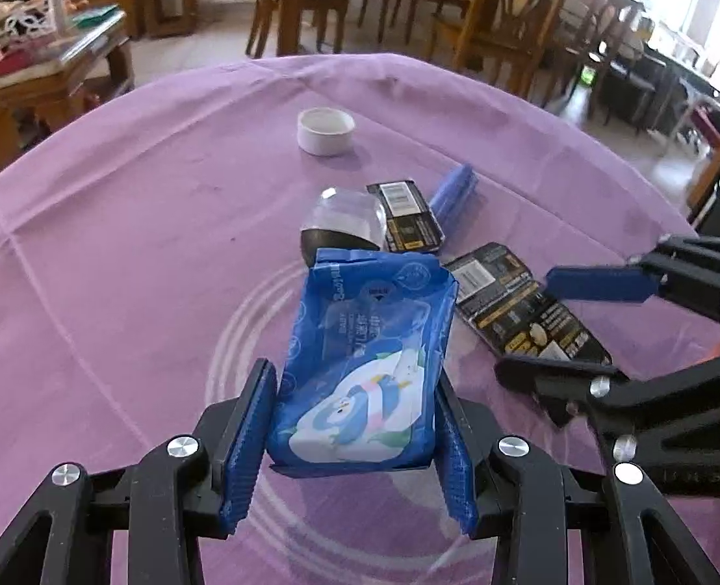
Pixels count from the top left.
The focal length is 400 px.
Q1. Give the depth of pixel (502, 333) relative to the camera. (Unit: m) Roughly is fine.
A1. 0.18

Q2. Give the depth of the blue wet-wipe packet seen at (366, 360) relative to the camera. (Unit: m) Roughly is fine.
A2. 0.11

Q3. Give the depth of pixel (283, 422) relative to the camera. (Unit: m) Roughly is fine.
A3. 0.10

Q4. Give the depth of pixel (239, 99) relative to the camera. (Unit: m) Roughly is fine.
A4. 0.28

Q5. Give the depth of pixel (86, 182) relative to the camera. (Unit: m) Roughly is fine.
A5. 0.20

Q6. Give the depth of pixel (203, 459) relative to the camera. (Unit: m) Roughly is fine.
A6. 0.07

